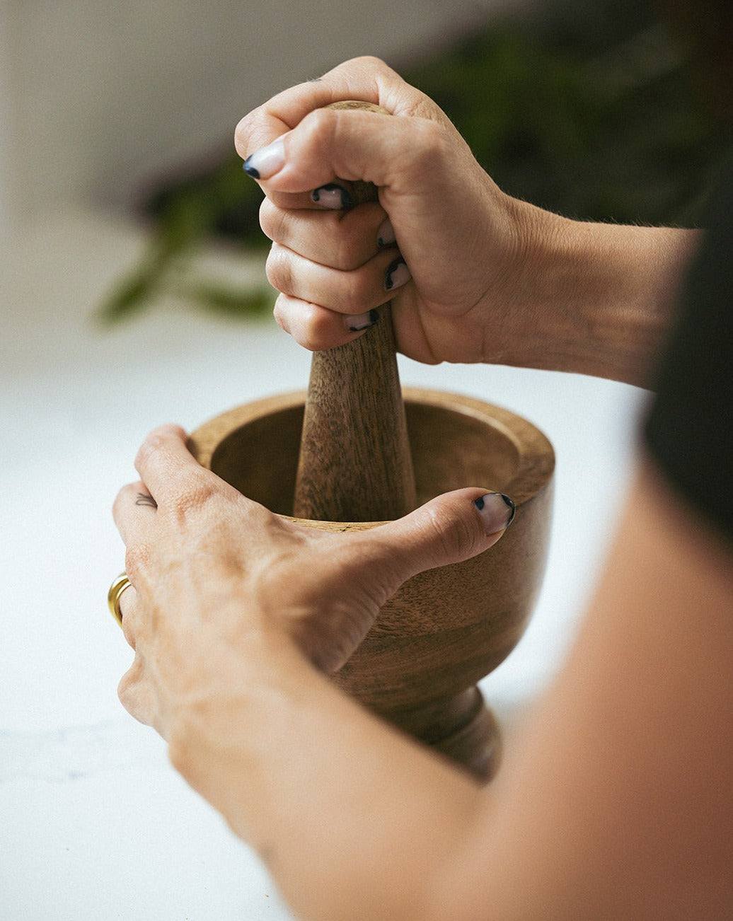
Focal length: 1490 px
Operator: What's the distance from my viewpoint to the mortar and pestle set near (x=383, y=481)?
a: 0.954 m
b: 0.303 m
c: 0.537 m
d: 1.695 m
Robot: c: 0.537 m
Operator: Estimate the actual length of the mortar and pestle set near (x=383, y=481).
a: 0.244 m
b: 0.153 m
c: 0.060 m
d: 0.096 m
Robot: a: 0.244 m
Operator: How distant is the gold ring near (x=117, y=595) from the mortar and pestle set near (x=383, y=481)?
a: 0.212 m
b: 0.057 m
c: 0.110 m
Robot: c: 0.110 m
